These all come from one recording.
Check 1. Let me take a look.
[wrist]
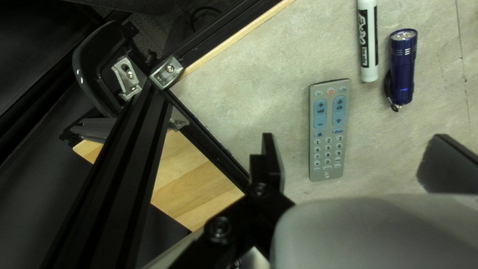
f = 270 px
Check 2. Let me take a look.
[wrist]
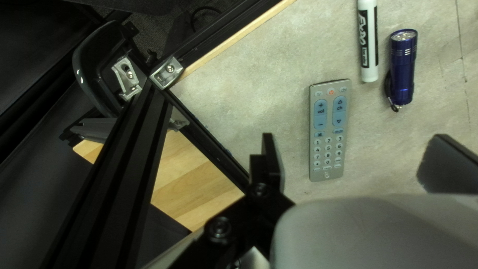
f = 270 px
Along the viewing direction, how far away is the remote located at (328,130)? 33.5 centimeters
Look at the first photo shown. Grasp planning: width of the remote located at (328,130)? 4.8 centimeters
